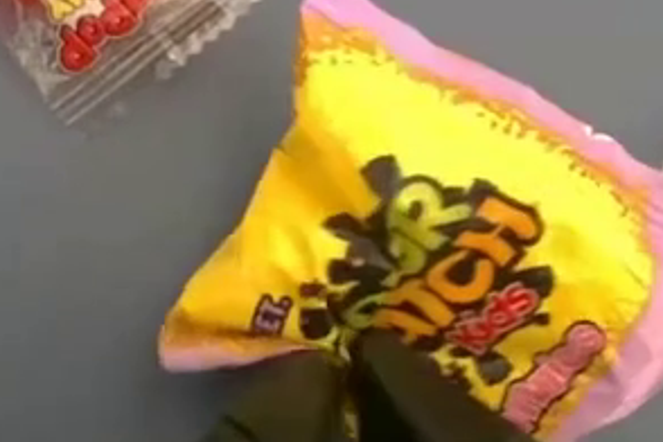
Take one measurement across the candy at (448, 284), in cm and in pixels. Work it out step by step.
Actual size: about 6.2 cm
Edges: (262, 177), (645, 399)
Size in pixels = sqrt((645 - 262)^2 + (399 - 177)^2) = 443 px
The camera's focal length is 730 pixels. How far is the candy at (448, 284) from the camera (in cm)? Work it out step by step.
Depth = focal length * actual size / size in pixels = 730 * 6.2 / 443 = 10.2 cm
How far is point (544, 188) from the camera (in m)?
0.095
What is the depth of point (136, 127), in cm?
11.1
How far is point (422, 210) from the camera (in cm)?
9.3
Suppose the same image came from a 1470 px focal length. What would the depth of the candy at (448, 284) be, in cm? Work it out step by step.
Depth = focal length * actual size / size in pixels = 1470 * 6.2 / 443 = 20.6 cm
